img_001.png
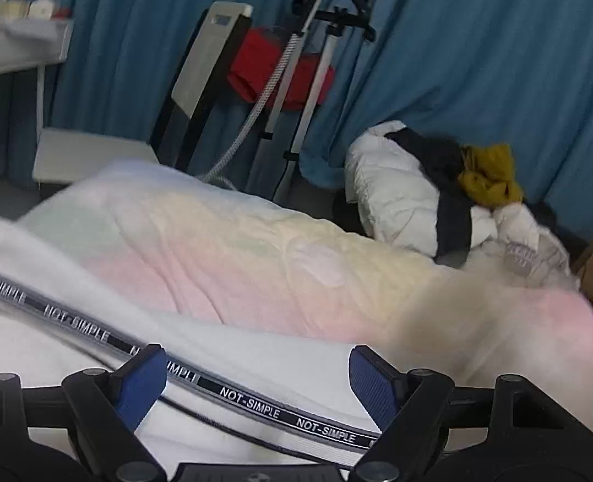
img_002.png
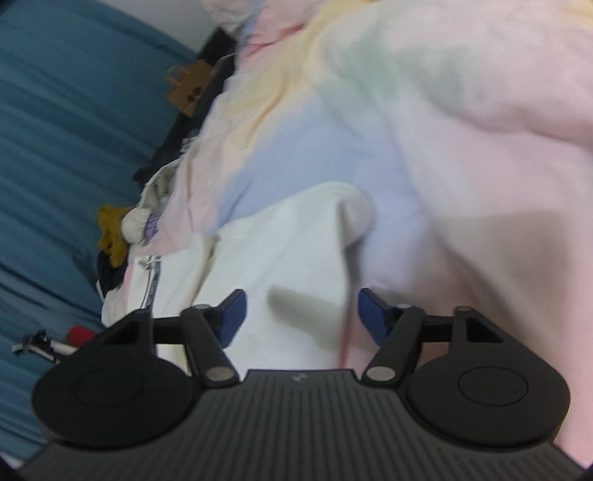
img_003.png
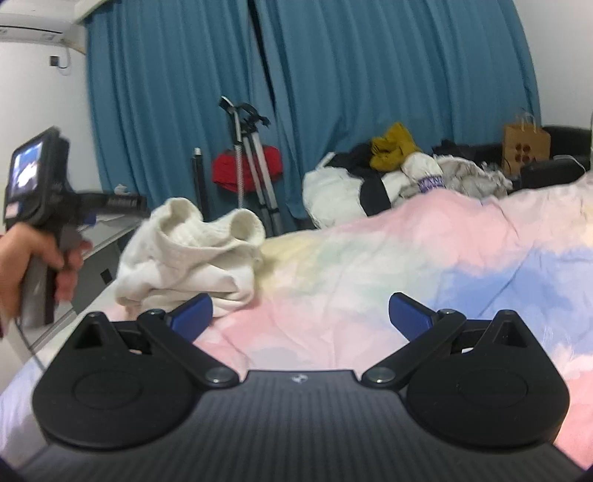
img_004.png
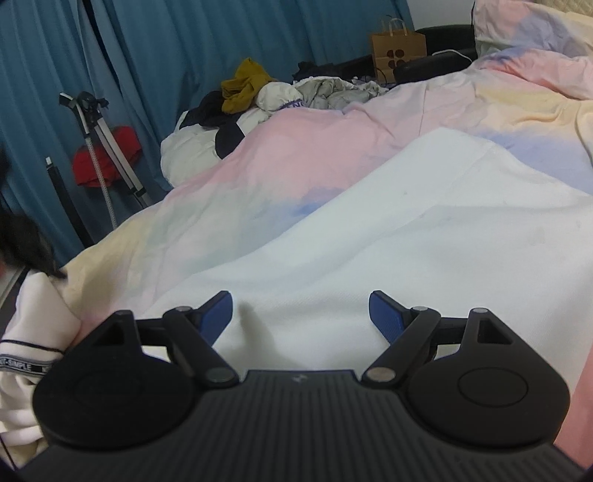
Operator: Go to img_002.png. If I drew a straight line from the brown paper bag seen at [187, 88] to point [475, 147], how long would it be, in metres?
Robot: 1.29 m
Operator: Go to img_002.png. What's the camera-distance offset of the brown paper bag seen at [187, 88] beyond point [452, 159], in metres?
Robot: 0.93 m
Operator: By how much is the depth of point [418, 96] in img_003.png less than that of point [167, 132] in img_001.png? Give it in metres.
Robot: 0.21 m
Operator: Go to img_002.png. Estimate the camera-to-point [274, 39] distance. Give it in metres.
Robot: 0.47 m
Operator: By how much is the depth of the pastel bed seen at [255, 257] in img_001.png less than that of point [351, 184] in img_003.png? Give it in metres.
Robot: 0.59 m
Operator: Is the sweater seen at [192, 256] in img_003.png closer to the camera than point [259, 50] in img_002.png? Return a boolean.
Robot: true
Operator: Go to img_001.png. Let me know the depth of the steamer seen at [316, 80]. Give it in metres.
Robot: 1.23 m
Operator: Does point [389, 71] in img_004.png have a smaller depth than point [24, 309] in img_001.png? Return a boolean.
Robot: false
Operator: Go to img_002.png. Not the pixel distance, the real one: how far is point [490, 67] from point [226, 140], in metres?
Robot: 0.34 m
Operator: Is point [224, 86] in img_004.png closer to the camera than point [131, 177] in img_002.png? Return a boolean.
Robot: true
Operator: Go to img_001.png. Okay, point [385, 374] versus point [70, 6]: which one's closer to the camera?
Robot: point [385, 374]
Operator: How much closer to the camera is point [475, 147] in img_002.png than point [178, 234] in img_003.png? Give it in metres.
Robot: 0.25 m
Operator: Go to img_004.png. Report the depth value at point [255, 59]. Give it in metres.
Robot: 1.07 m
